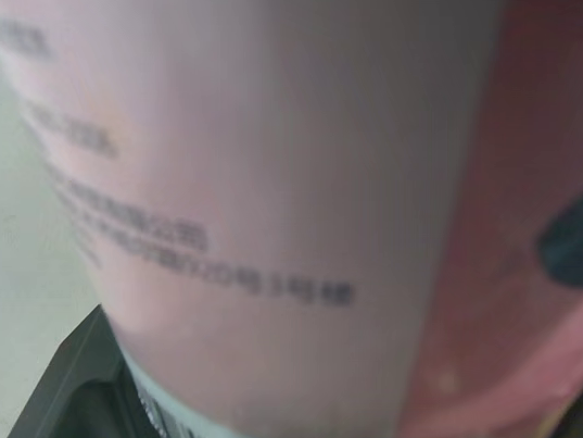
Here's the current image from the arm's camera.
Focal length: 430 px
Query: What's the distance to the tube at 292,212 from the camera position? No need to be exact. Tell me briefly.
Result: 4 centimetres, roughly.
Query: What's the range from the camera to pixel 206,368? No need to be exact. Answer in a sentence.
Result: I'd say 5 centimetres.
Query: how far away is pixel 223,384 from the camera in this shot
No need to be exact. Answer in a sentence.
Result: The depth is 5 centimetres.
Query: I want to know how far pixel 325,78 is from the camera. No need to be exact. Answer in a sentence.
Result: It's about 4 centimetres away.
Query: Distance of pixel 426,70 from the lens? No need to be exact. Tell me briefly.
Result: Depth: 4 centimetres.
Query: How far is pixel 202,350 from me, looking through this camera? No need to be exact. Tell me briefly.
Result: Close to 5 centimetres.
